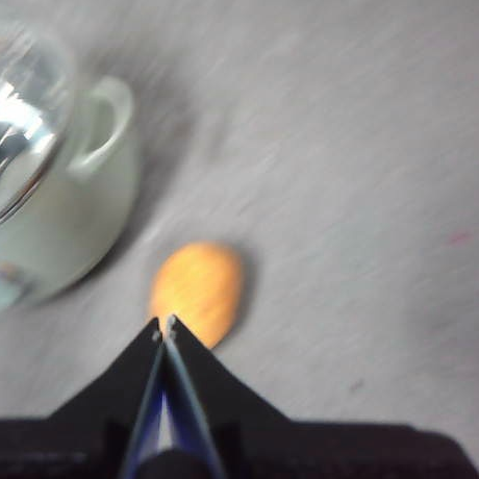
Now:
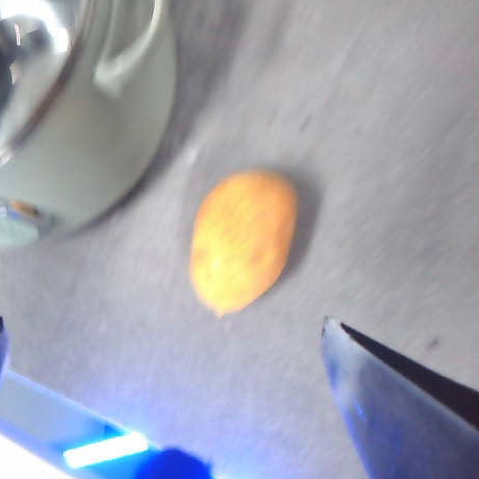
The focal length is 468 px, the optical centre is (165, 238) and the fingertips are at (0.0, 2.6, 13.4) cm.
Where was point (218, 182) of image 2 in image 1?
[173, 255]
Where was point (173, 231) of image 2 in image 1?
[136, 298]
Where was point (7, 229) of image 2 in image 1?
out of view
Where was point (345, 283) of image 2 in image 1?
[282, 337]
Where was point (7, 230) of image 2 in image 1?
out of view
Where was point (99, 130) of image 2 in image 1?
[73, 209]
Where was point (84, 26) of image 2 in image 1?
[66, 128]
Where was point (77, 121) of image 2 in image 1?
[56, 201]
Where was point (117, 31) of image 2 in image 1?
[90, 135]
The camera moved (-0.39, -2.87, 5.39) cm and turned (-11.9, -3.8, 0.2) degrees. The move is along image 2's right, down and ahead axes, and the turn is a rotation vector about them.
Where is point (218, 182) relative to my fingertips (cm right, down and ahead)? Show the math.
In image 1: (173, 255)
Lens distortion: small
With the camera's turn undone = (173, 255) rotated by (11.9, 3.8, -0.2) degrees = (204, 157)
Shift in y = 157 - 182 = -25 px
Pixels from centre = 157 - 238 = -81 px
Depth = (focal length · move down - pixels from centre · move ahead) / shift = (468 · (-2.87) - (-81) · 5.39) / (-25) = (-1343.16 - (-436.59)) / (-25) = -906.57 / (-25) = 36.3 cm
Right of the camera = (x - centre x) · depth / focal length = (218 - 165) · 36.3 / 468 = 4.1 cm
Down from the camera = (y - centre y) · depth / focal length = (182 - 238) · 36.3 / 468 = -4.3 cm
From the fingertips = (right, down, depth) - fingertips = (4.1, -4.3, 36.3) - (0.0, 2.6, 13.4) = (4.1, -6.9, 22.9) cm
Between the fingers? no
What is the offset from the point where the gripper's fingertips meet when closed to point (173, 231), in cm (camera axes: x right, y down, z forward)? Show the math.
In image 1: (136, 298)
Lens distortion: small
With the camera's turn undone = (136, 298) rotated by (11.9, 3.8, -0.2) degrees = (167, 200)
Shift in y = 200 - 231 = -31 px
Pixels from centre = 200 - 238 = -38 px
Depth = (focal length · move down - pixels from centre · move ahead) / shift = (468 · (-2.87) - (-38) · 5.39) / (-31) = (-1343.16 - (-204.82)) / (-31) = -1138.34 / (-31) = 36.7 cm
Right of the camera = (x - centre x) · depth / focal length = (173 - 165) · 36.7 / 468 = 0.6 cm
Down from the camera = (y - centre y) · depth / focal length = (231 - 238) · 36.7 / 468 = -0.5 cm
From the fingertips = (right, down, depth) - fingertips = (0.6, -0.5, 36.7) - (0.0, 2.6, 13.4) = (0.6, -3.1, 23.3) cm
Between the fingers? no
